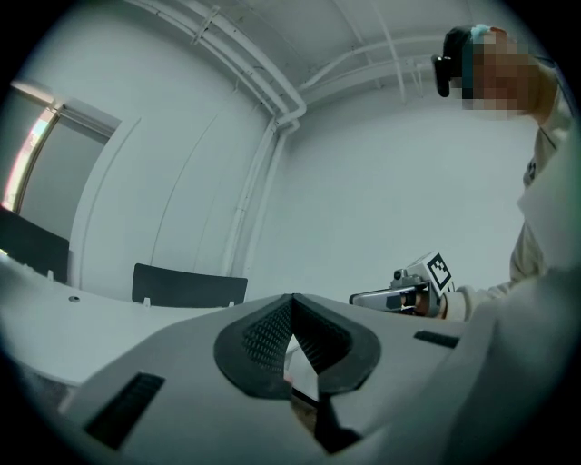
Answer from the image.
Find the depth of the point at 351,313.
6.5 cm

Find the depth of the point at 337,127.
142.1 cm

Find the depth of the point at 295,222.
131.9 cm

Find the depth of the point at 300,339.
8.8 cm

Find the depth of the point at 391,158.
96.7 cm

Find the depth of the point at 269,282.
122.8 cm

